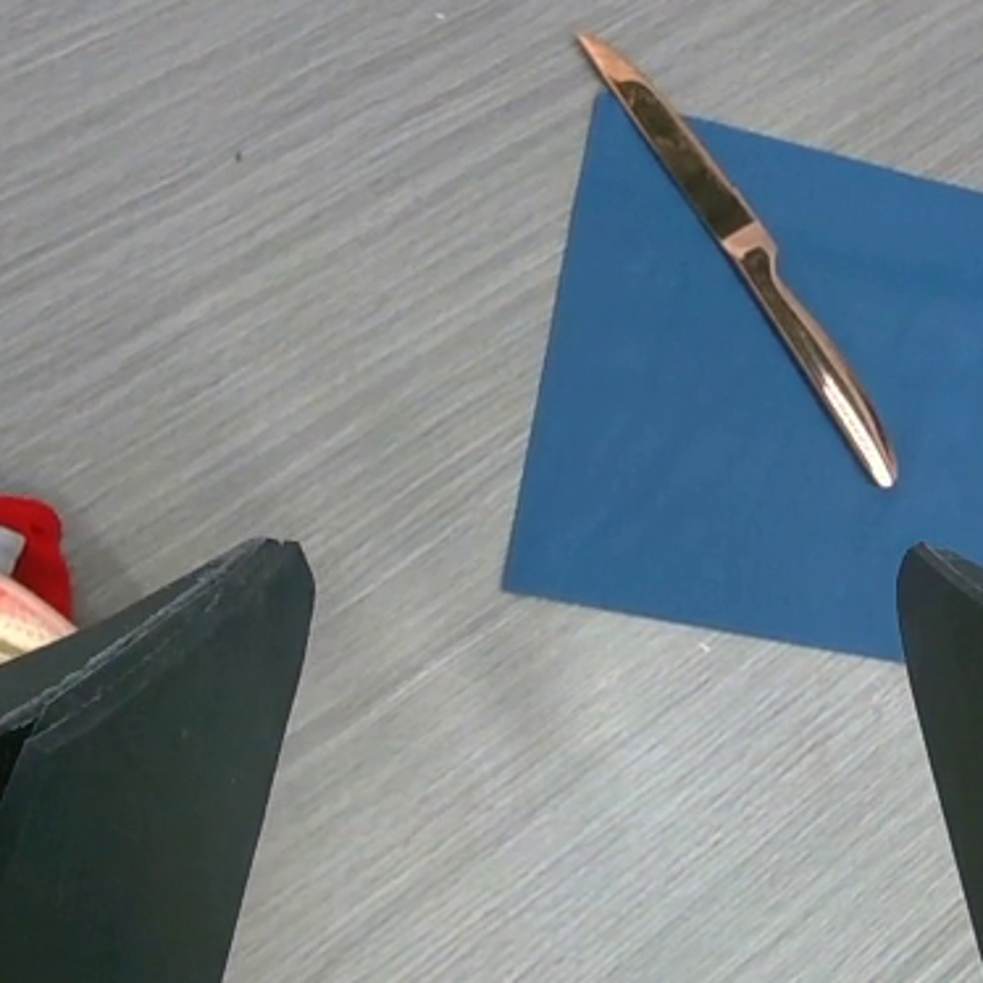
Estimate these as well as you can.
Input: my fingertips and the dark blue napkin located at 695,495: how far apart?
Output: 24.3 cm
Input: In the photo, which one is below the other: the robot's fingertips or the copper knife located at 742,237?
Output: the robot's fingertips
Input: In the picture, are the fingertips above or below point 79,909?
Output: above
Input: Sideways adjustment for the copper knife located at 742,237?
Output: 5.2 cm to the right
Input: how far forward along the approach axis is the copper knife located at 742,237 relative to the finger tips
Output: 24.3 cm
